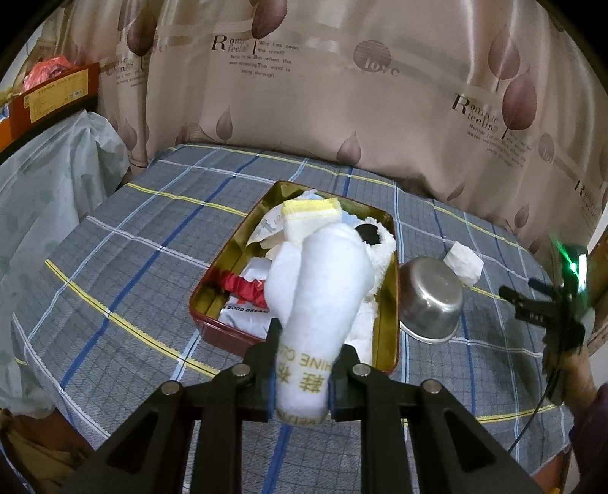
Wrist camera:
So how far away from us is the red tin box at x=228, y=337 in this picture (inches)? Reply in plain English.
Depth: 6.7 in.
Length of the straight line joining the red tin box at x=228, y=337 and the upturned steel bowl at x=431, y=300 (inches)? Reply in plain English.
It comes to 8.3 in.
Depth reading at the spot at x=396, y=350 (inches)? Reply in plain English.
Roughly 6.7 in from the viewpoint.
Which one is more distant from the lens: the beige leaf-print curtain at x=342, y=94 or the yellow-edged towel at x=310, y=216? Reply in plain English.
That would be the beige leaf-print curtain.
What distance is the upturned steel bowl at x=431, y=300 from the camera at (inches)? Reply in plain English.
The upturned steel bowl at x=431, y=300 sits about 9.0 in away.
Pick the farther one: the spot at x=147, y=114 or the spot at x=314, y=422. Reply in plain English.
I'd go with the spot at x=147, y=114.
